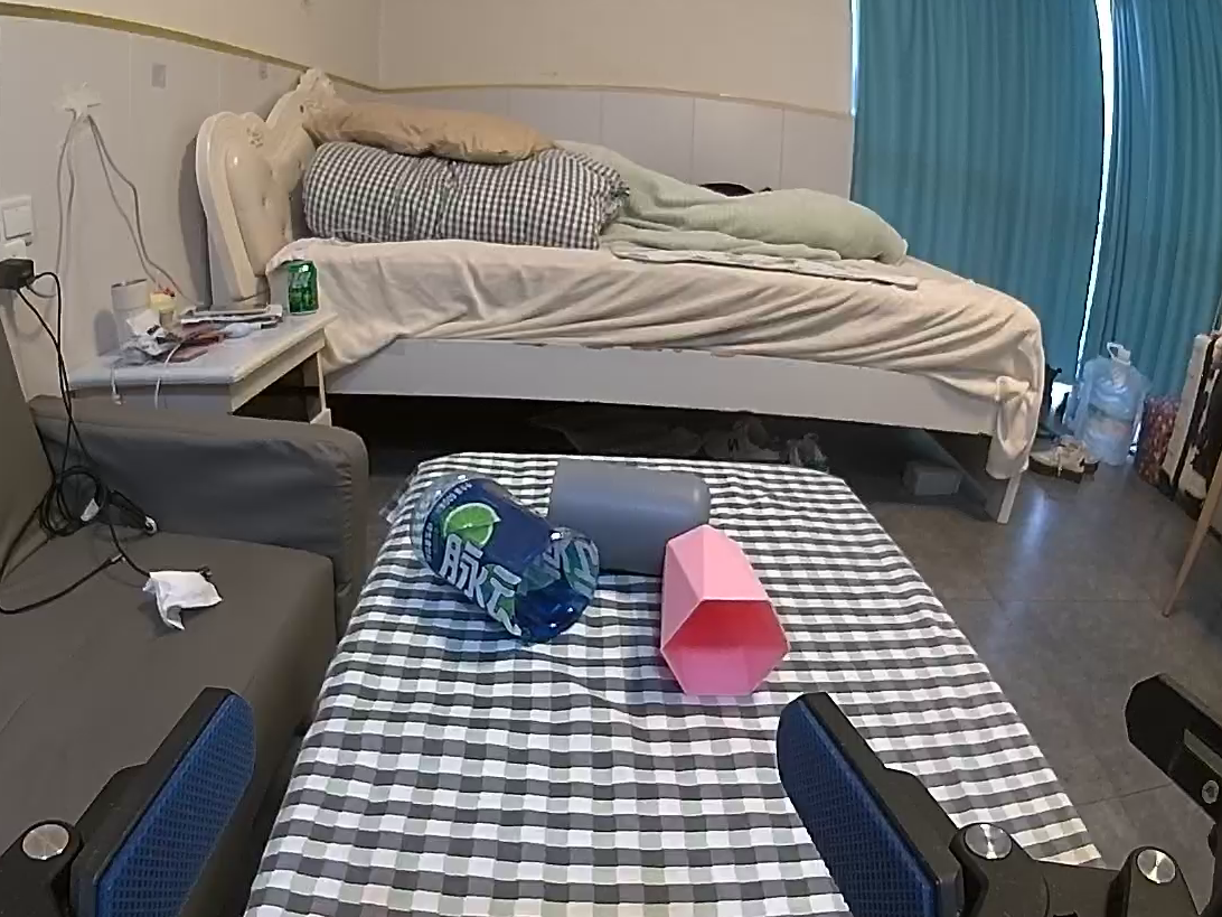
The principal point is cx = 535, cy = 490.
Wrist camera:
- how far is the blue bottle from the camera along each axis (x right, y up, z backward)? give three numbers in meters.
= (-0.003, -0.031, -0.371)
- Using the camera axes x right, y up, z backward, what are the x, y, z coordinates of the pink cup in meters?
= (0.104, -0.060, -0.336)
